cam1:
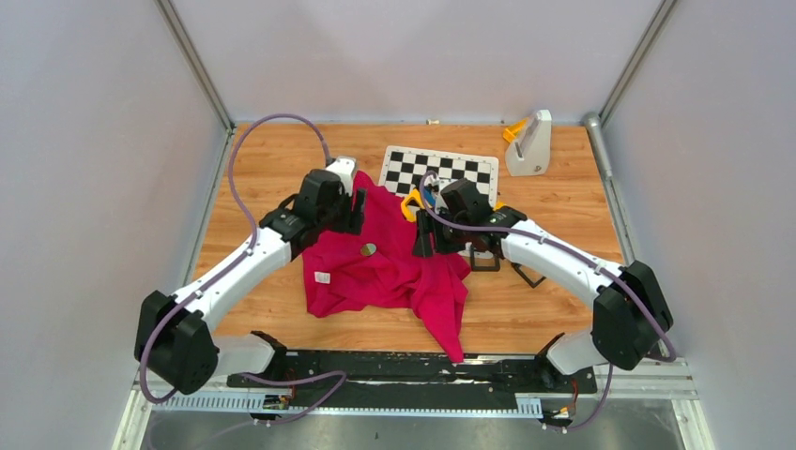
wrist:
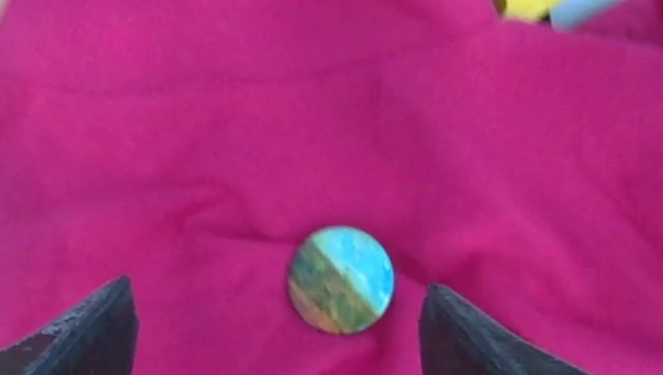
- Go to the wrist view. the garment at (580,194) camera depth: 0.286 m
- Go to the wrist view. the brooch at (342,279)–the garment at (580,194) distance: 0.104 m
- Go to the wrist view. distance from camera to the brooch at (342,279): 0.276 m
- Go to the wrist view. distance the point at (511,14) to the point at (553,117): 0.045 m
